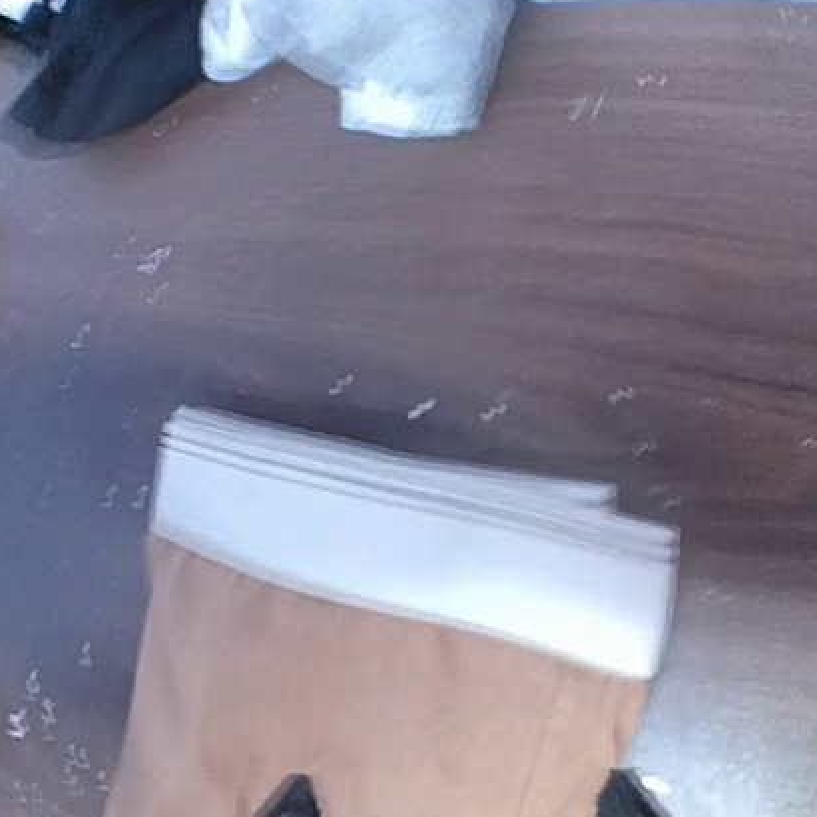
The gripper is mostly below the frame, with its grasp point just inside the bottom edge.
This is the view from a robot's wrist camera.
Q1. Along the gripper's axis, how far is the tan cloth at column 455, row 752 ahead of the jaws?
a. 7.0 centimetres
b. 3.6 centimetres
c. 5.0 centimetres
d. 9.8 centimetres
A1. a

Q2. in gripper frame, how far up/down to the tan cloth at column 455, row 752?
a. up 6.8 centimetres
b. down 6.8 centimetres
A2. b

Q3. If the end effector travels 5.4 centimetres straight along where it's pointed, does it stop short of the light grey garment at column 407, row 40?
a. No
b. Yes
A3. b

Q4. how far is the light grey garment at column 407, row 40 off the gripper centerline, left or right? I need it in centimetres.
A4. left 1.3 centimetres

